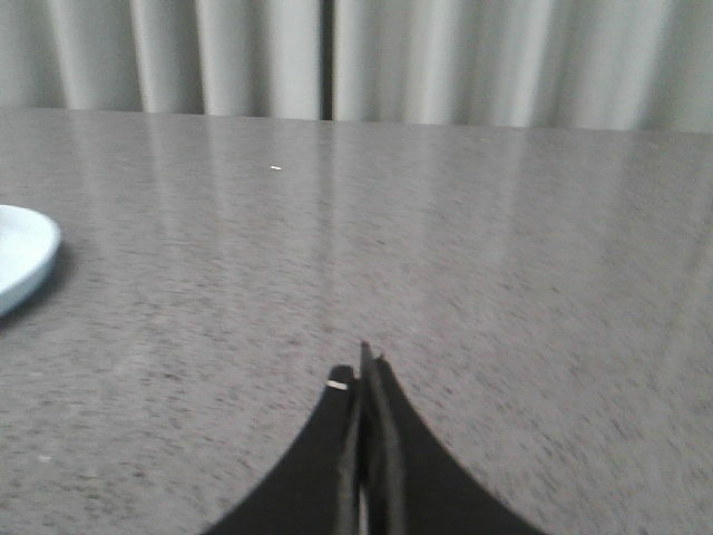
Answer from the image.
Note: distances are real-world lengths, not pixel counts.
distance from the point at x=417, y=321 to the point at x=578, y=264 is roughly 5.5 inches
From where the picture was taken, the point at x=218, y=226 is about 16.8 inches away.
Out of the point at x=560, y=73 and the point at x=417, y=321, the one further from the camera is the point at x=560, y=73.
The scene depth at the point at x=259, y=273 is 14.4 inches.
Taking depth into account, the point at x=560, y=73 and the point at x=259, y=273 are 20.5 inches apart.
